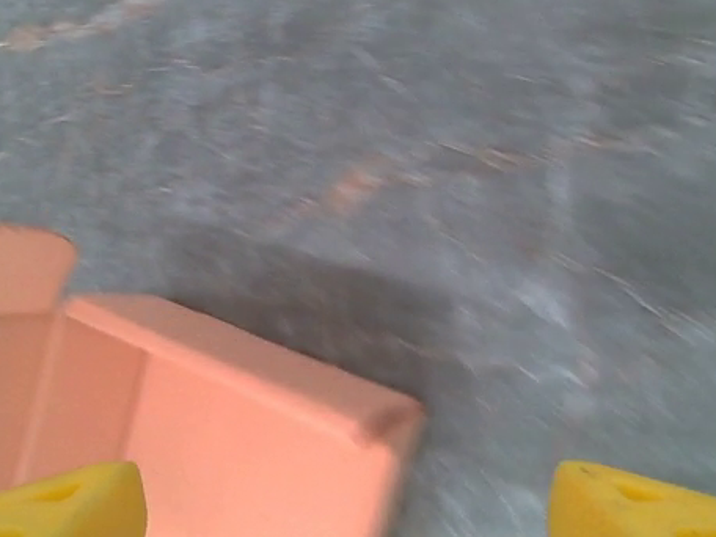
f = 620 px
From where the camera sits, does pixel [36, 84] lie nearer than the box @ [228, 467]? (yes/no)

No.

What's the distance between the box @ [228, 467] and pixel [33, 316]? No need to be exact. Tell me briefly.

My estimate is 78 mm.

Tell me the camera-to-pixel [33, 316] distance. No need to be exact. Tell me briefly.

It's 167 mm away.

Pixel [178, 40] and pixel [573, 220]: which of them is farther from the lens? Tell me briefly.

It's pixel [178, 40].

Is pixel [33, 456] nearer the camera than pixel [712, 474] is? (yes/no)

No.

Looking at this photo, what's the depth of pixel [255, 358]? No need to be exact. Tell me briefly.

I'd estimate 169 mm.

